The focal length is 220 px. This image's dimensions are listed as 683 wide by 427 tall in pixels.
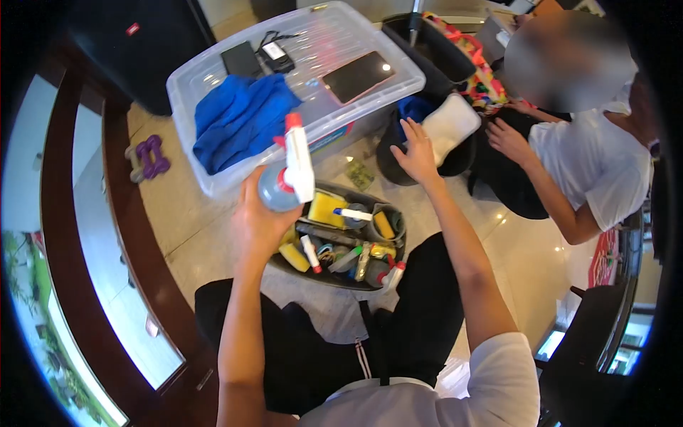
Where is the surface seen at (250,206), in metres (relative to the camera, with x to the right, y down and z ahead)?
(-0.115, -0.004, 0.282)

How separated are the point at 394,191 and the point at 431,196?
0.323 m

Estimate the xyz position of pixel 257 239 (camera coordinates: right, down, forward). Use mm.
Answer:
(-106, 41, 281)

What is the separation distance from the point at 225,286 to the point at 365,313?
34.5cm

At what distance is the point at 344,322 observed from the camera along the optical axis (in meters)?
0.647

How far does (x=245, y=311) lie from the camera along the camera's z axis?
0.261m

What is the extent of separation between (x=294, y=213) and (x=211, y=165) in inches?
7.27

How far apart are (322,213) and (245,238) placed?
298 mm

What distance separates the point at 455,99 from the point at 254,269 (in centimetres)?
58.8

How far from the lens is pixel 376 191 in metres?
0.706

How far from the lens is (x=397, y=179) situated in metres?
0.708

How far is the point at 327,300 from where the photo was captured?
0.651m

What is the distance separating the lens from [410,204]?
2.347ft

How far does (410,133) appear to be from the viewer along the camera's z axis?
1.404ft

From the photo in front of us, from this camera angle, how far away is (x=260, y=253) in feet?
0.923

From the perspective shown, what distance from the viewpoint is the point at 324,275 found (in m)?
0.555

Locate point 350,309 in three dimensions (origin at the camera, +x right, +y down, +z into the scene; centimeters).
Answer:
(5.1, 32.2, 65.7)
